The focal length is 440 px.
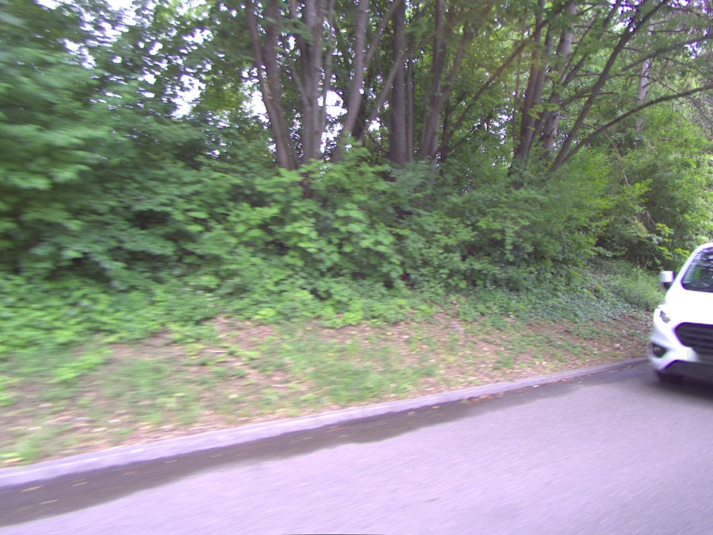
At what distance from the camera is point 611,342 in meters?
8.24

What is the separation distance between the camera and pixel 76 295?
15.4ft

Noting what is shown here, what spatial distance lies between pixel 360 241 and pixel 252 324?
6.84ft

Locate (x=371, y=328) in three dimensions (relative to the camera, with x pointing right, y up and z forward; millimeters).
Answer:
(217, -863, 6433)

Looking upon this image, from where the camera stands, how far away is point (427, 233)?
8.73 m

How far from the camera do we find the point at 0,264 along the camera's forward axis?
178 inches

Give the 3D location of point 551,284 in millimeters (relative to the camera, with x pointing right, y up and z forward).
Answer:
(4275, -363, 9878)

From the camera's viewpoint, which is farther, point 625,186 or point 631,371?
point 625,186

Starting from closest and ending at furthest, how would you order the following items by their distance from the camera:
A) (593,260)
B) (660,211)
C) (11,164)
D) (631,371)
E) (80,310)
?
(11,164), (80,310), (631,371), (593,260), (660,211)

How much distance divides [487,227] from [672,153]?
8.98m

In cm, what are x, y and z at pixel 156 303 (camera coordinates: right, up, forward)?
(-249, -43, 534)

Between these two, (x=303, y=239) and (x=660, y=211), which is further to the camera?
(x=660, y=211)

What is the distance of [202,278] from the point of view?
5704 mm

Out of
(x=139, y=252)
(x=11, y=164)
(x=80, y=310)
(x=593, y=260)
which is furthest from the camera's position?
(x=593, y=260)

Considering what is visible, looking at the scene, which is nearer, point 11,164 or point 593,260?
point 11,164

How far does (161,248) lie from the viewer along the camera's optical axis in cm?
521

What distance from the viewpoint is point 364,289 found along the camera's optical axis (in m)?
7.29

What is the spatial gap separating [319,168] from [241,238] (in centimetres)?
149

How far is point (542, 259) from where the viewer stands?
33.1 feet

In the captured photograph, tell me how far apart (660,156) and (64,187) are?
15.4 meters

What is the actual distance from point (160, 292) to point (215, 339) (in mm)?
994

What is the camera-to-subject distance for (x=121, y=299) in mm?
5103

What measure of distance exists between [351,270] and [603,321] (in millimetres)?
5434
